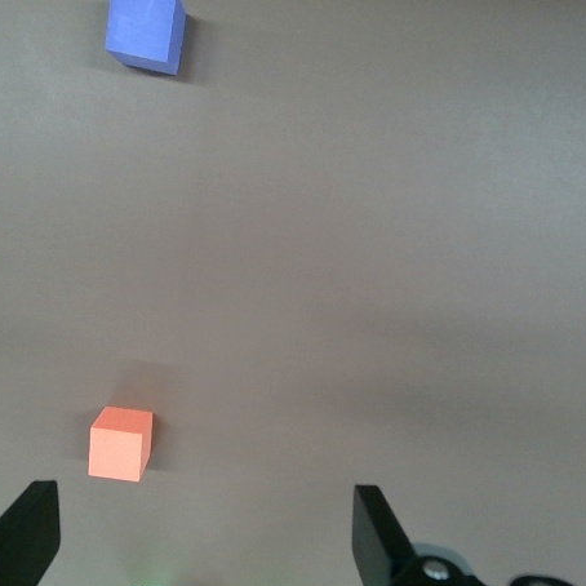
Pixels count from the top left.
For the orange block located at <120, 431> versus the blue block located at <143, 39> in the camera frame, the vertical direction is down.
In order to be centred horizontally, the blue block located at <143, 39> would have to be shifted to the right.
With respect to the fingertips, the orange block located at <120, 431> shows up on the left side of the frame.
